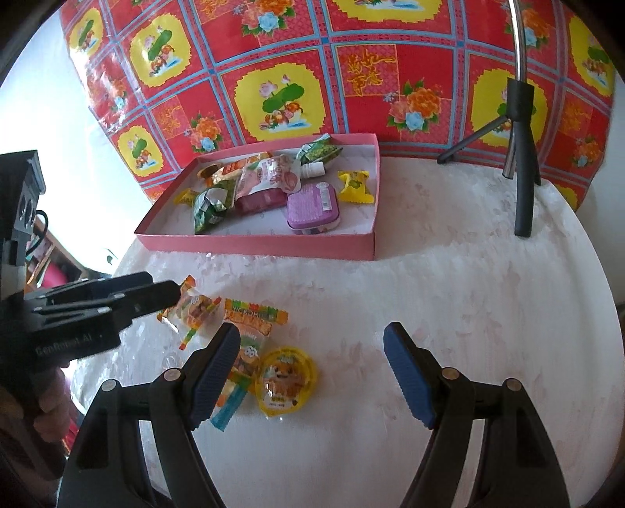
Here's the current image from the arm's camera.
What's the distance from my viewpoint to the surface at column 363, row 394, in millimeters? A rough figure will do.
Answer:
129 mm.
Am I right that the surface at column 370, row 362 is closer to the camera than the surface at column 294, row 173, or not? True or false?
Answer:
True.
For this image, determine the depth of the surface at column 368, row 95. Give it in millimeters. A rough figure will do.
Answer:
220 mm.
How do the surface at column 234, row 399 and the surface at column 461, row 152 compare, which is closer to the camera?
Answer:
The surface at column 234, row 399.
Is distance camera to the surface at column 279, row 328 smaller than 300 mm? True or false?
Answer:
True.
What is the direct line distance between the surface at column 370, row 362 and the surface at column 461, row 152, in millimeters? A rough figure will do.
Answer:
276 mm.
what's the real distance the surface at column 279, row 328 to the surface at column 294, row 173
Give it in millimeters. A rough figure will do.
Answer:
160 mm.
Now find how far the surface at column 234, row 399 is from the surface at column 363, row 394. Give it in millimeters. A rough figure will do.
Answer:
80 mm.
